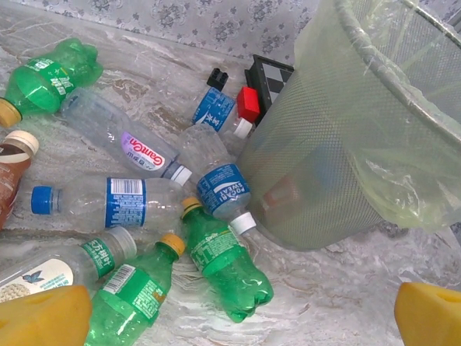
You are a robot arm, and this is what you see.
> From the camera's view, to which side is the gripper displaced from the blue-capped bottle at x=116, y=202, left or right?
right
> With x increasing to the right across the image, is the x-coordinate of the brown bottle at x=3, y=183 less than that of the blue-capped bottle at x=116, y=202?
yes
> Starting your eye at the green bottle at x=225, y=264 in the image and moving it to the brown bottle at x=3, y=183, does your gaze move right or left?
left
